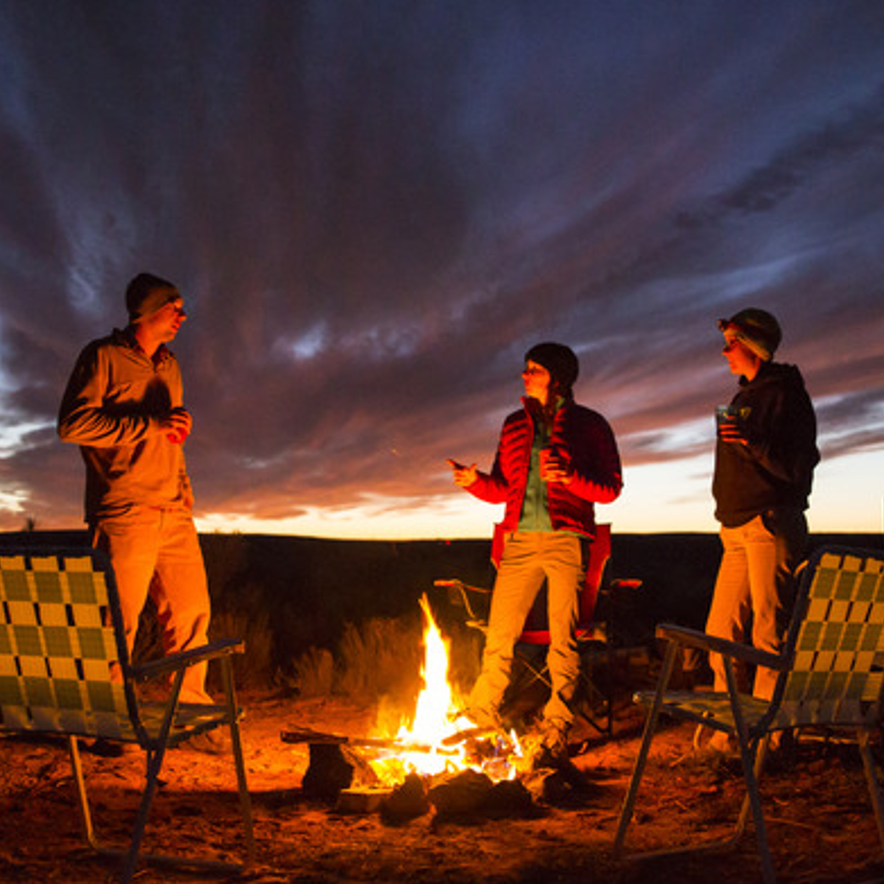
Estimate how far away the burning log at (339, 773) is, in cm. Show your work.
Edge pixels: (301, 782), (377, 783)
Real span ≈ 35.1 cm
Apparent span = √((377 - 301)² + (783 - 782)²) = 76 px
Focal length ≈ 1040 px
Depth = focal length · real span / apparent span = 1040 · 35.1 / 76 = 480.3 cm
